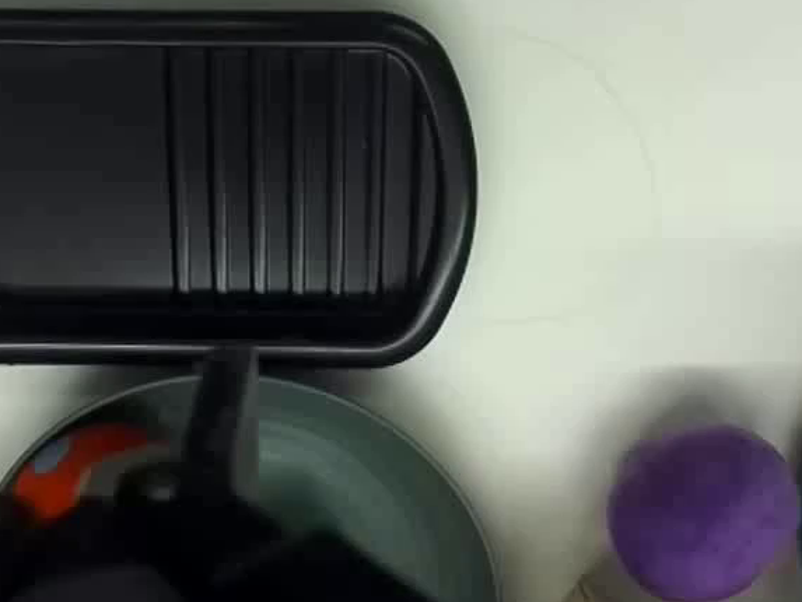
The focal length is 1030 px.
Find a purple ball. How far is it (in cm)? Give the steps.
Position in the image: (701, 511)
Endpoints: (606, 524), (797, 505)
Span in the image = √((797 - 606)² + (524 - 505)²) = 192 px
True span ≈ 7.9 cm
Distance from the camera = focal length · true span / span in the image = 1030 · 7.9 / 192 = 42.4 cm
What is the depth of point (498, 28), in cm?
43.9
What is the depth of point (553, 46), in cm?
44.0
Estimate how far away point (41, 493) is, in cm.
44.0
